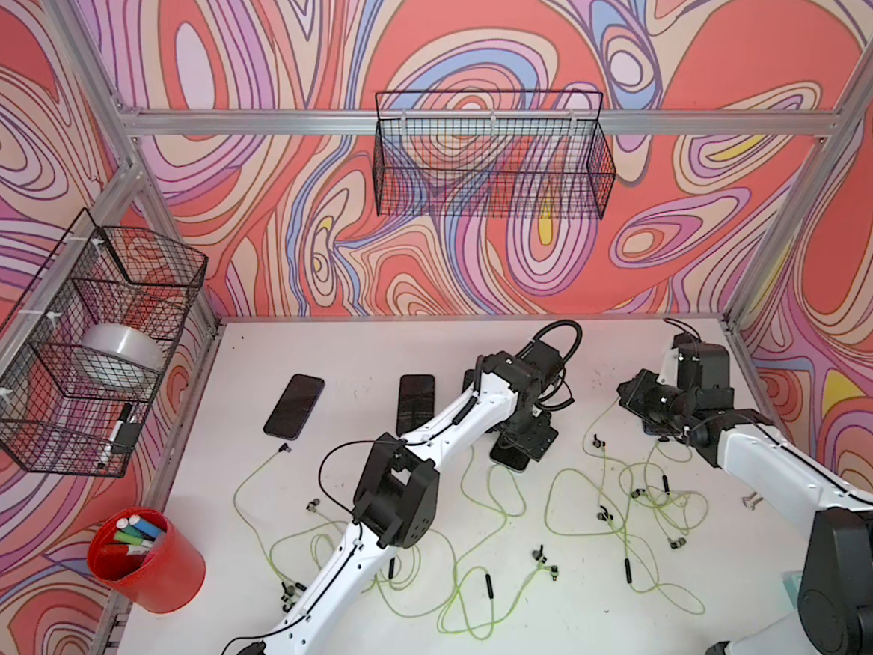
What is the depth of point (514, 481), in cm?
97.4
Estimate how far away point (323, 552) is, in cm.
89.6
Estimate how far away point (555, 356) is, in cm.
86.5
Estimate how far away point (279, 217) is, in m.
1.073
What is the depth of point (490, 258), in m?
1.154
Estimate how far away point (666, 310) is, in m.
1.267
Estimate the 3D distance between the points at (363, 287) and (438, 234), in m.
0.212
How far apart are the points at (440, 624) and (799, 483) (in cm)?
53.6
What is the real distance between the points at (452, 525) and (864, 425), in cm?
68.7
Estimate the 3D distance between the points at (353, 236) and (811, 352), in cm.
89.5
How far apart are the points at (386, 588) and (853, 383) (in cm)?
82.8
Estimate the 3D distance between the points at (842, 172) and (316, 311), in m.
1.043
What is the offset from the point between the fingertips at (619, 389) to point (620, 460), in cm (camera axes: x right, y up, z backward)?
2.4, -13.2, -7.4
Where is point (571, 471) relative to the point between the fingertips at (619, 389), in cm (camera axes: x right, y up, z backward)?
-6.9, -14.8, -5.8
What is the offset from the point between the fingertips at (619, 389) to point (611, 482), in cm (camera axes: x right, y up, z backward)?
0.1, -16.7, -5.0
